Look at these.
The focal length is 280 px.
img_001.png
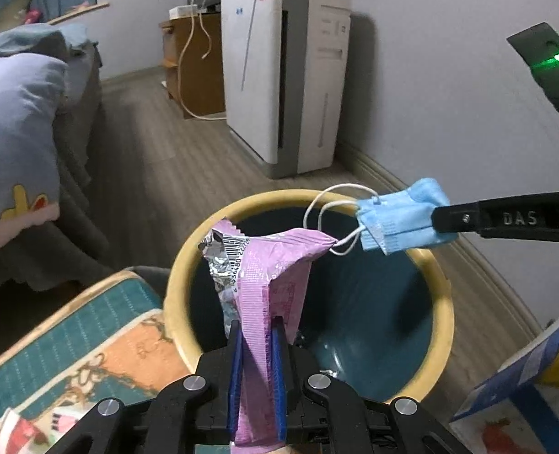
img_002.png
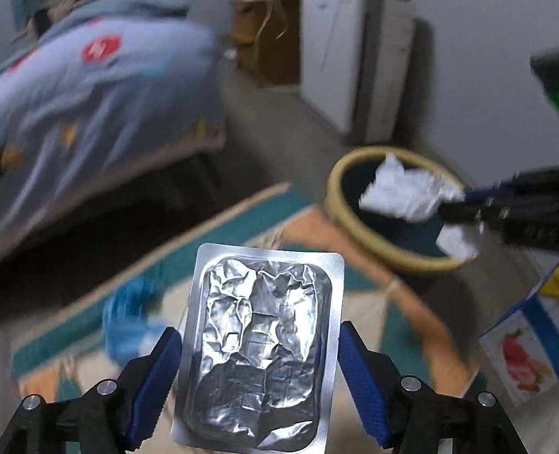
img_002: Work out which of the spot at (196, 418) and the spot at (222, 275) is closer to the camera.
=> The spot at (196, 418)
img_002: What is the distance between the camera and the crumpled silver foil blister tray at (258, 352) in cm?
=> 11.2 cm
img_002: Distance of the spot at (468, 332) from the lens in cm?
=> 51.7 cm
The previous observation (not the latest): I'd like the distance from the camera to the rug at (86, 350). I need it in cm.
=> 19.4 cm
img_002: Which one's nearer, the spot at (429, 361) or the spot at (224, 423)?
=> The spot at (224, 423)
